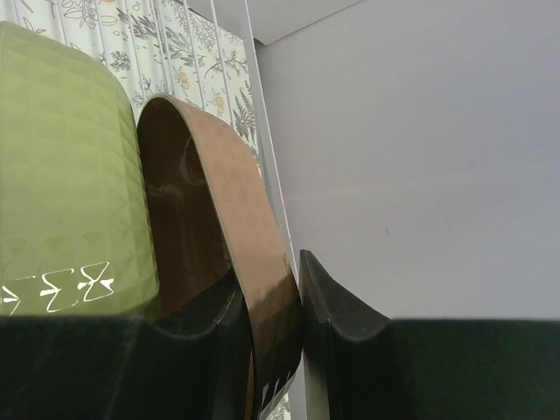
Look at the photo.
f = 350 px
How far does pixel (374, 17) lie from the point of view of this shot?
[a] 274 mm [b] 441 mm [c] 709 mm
b
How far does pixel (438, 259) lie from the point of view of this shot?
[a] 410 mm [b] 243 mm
a
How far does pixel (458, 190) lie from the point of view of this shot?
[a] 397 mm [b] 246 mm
a
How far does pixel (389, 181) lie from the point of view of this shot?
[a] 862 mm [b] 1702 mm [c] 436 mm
c
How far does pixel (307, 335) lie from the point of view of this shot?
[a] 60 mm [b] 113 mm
b
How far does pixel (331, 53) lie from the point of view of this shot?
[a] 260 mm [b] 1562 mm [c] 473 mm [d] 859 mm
c
